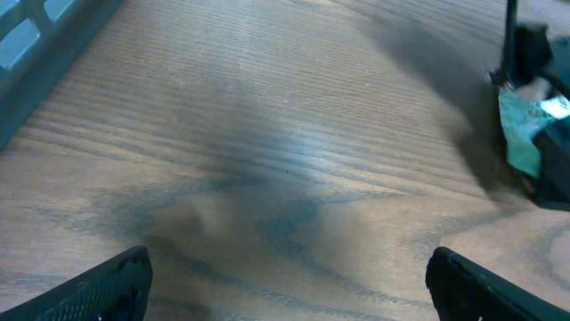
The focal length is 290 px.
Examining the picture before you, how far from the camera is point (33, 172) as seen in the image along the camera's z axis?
0.17 meters

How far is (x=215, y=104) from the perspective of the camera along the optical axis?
8.52 inches

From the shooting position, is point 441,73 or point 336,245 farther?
point 441,73

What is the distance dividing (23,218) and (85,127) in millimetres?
63

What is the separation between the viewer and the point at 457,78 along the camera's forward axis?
28.8 centimetres

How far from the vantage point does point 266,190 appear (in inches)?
7.88

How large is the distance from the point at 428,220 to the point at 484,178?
0.07m

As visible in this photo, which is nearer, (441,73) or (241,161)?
(241,161)

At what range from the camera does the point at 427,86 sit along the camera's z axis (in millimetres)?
273

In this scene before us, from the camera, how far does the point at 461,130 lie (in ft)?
0.86

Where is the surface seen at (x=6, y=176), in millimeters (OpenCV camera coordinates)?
(-164, 9, 168)

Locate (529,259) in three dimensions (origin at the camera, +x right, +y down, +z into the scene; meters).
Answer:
(0.191, 0.077, 0.226)

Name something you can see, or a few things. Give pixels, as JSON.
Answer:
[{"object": "packet", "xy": [521, 134]}]

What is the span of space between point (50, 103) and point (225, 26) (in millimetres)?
142

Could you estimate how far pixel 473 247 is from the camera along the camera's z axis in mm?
219

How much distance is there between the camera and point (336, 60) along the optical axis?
10.24 inches

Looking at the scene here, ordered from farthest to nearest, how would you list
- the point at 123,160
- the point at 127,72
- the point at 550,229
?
1. the point at 550,229
2. the point at 127,72
3. the point at 123,160

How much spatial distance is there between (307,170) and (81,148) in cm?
15.0
